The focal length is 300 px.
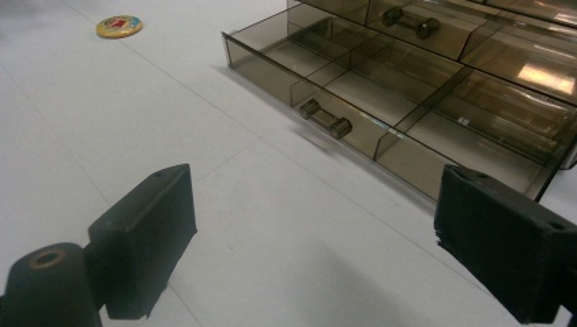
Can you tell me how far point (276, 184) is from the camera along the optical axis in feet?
0.56

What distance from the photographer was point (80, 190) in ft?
0.55

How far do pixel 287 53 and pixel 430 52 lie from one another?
4.70 inches

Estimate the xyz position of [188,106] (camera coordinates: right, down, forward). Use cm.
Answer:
(-7.4, -4.2, 21.9)

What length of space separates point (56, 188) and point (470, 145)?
0.26m

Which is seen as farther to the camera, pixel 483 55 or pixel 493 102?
pixel 493 102

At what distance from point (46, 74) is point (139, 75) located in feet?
0.26

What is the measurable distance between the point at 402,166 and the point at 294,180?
0.06 m

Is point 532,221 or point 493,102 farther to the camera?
point 493,102

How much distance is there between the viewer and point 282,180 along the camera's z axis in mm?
173

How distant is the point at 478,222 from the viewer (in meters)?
0.08

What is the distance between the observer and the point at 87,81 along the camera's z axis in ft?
0.80

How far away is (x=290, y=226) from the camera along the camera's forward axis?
153 millimetres

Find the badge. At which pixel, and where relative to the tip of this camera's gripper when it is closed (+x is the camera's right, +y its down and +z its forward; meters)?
(119, 26), offset (-0.179, -0.144, 0.184)

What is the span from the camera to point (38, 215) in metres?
0.16

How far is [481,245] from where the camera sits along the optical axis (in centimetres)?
7.7

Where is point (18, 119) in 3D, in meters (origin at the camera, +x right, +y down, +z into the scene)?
(-0.193, -0.031, 0.210)

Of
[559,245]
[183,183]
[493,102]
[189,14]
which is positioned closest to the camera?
[559,245]
